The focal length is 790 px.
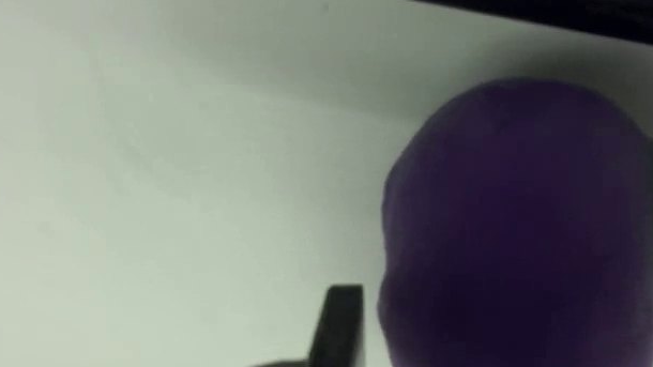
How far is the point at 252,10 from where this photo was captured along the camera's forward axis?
21.7cm

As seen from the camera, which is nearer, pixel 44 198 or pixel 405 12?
pixel 405 12

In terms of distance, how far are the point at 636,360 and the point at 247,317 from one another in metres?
0.12

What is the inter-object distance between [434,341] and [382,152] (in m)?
0.08

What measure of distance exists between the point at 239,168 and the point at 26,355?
0.09m

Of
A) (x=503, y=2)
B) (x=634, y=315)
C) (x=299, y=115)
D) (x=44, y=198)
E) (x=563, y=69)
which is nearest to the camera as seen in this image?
(x=634, y=315)

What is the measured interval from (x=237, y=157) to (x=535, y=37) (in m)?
0.09

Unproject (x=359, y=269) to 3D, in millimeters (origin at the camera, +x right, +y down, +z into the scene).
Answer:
(9, 24, 220)

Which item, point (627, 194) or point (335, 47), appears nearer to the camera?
point (627, 194)

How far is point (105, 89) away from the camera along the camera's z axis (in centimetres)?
23.3

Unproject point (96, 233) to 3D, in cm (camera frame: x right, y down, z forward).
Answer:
(-6.7, 1.5, 24.1)

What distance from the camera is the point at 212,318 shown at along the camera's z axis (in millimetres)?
234

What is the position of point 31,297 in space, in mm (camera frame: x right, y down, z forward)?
(-89, 35, 250)

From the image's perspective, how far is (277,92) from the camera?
0.22 meters

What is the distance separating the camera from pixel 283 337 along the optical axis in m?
0.23

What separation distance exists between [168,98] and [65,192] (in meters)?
0.04

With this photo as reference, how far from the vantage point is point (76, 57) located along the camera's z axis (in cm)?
23.4

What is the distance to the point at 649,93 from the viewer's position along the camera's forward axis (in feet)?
0.63

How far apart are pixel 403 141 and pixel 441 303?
75 mm

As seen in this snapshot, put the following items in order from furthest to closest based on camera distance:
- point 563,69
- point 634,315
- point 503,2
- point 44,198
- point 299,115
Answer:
point 44,198
point 299,115
point 563,69
point 503,2
point 634,315

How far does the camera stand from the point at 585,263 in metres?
0.14

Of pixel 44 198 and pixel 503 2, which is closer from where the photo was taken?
pixel 503 2

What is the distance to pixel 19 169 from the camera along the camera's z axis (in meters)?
0.24
